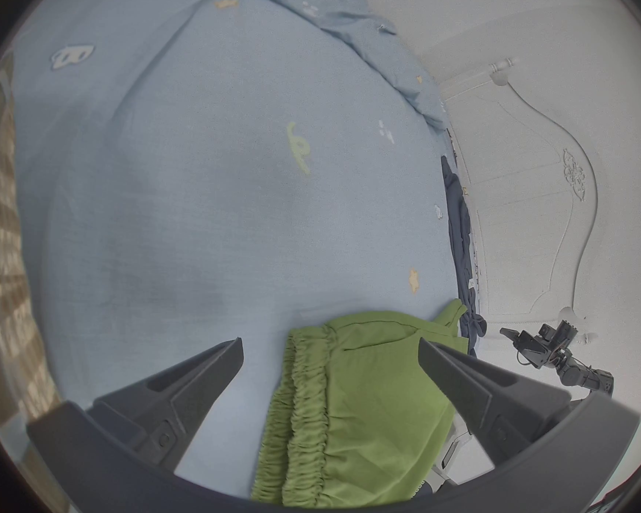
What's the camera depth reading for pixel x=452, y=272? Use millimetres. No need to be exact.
404 mm.
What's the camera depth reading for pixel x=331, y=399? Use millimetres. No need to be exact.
117 mm.
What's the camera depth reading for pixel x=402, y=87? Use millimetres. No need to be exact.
367 mm.
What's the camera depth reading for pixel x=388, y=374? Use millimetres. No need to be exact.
152 mm.
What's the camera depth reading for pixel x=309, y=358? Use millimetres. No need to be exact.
117 mm.
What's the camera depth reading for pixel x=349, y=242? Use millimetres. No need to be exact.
177 mm.
